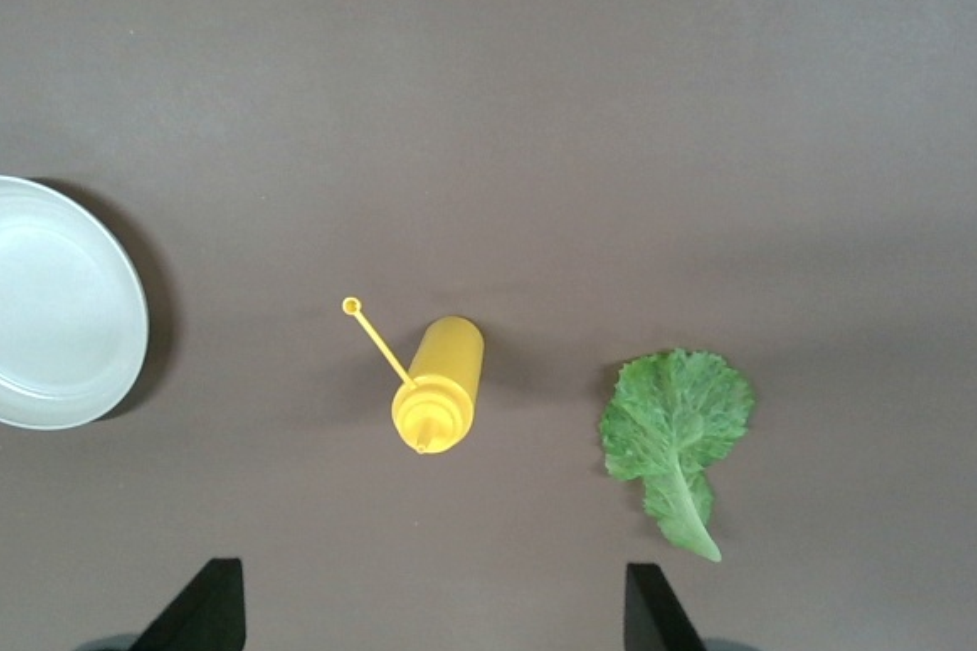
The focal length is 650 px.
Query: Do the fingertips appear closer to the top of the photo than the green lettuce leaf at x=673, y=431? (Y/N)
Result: N
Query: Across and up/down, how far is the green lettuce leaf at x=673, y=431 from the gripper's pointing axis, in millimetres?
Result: right 159, down 48
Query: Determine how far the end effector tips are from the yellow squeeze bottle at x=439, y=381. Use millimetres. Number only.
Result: 211
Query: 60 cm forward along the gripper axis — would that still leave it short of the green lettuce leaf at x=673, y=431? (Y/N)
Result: N
